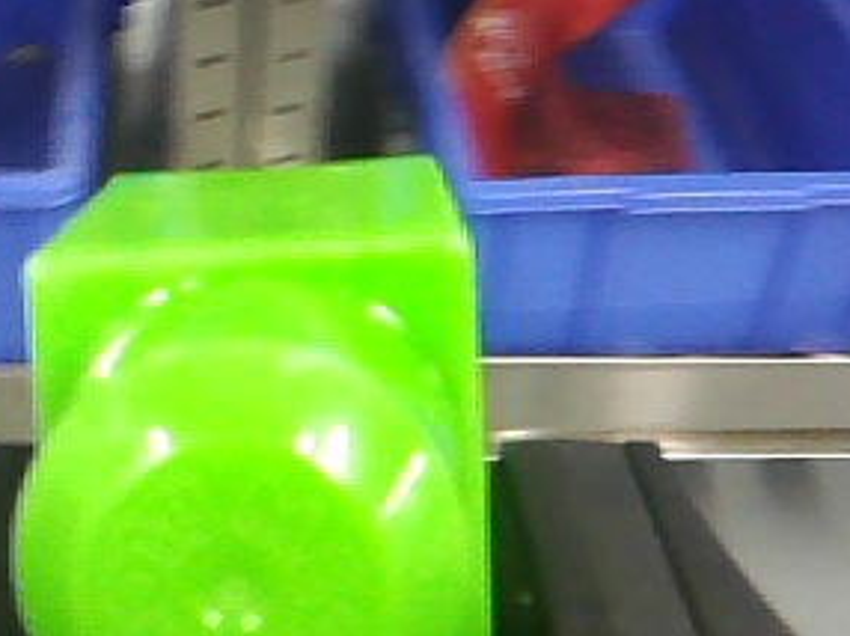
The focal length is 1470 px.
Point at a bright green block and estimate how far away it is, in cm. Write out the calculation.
Position in the image: (254, 521)
Edges: (15, 545), (487, 524)
Size in the image = √((487 − 15)² + (545 − 524)²) = 472 px
Physical size ≈ 3.1 cm
Depth = focal length × physical size ÷ size in the image = 1470 × 3.1 ÷ 472 = 9.7 cm
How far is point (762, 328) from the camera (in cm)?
106.3
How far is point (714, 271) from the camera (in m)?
1.023
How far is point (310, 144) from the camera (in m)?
1.017
